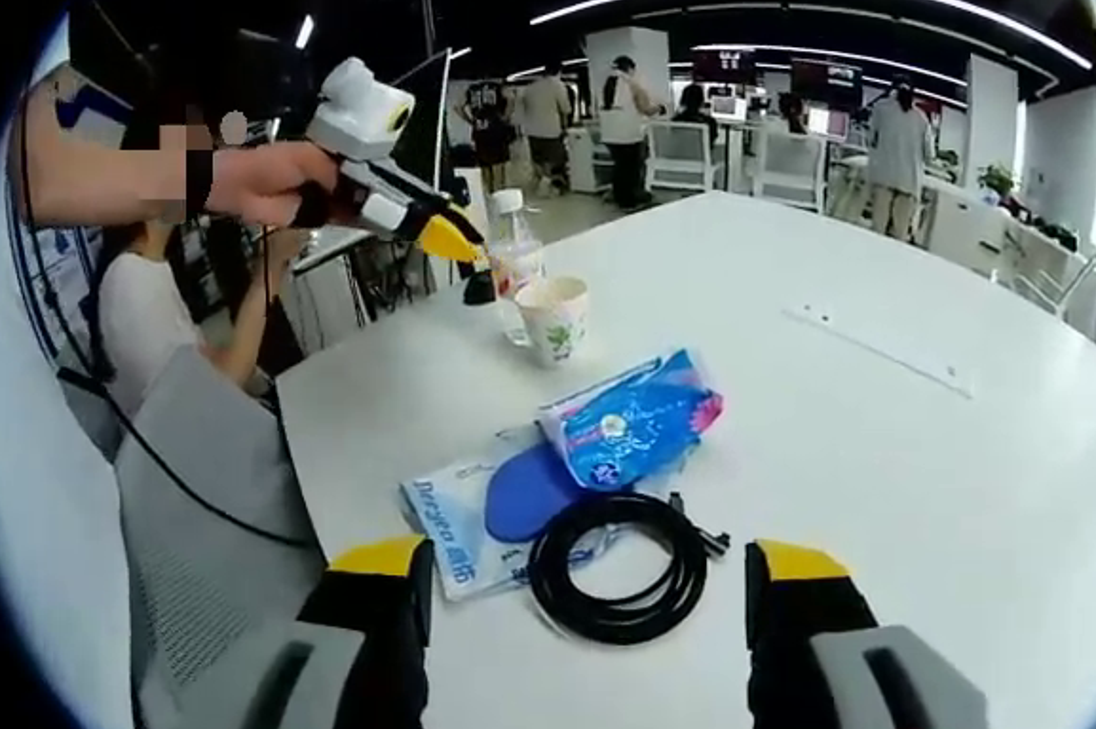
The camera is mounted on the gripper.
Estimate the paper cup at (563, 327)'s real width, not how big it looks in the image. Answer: ~6.4 cm
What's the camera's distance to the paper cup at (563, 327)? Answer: ~39.4 cm
